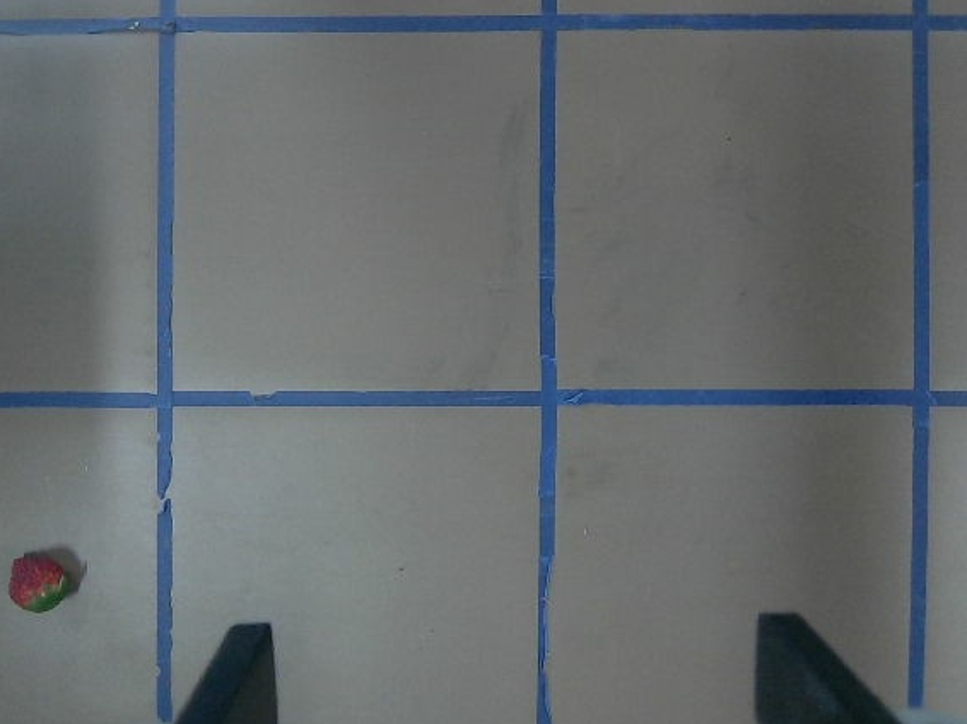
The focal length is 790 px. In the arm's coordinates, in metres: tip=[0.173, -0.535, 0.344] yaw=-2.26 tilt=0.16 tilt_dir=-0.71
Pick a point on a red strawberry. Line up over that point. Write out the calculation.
Red strawberry: at (40, 579)
Going straight down, the gripper lands at: (475, 472)
Error right in the image ≈ -0.269 m
Error up in the image ≈ -0.057 m
Image right, in the arm's axes = (cos(yaw), sin(yaw)) = (cos(-2.26), sin(-2.26)) = (-0.636, -0.772)
Image up, in the arm's axes = (-sin(yaw), cos(yaw)) = (0.772, -0.636)
Move = error right × image right + error up × image up = -0.269 × (-0.636, -0.772) + (-0.057) × (0.772, -0.636) = (0.127, 0.244) m
Goal = tip + move = (0.173, -0.535) + (0.127, 0.244) = (0.300, -0.291) m
Length of the move = √(0.127² + 0.244²) = 0.275 m
Lined up before the move (within 0.02 m)? 0.275 ≥ 0.02, so no
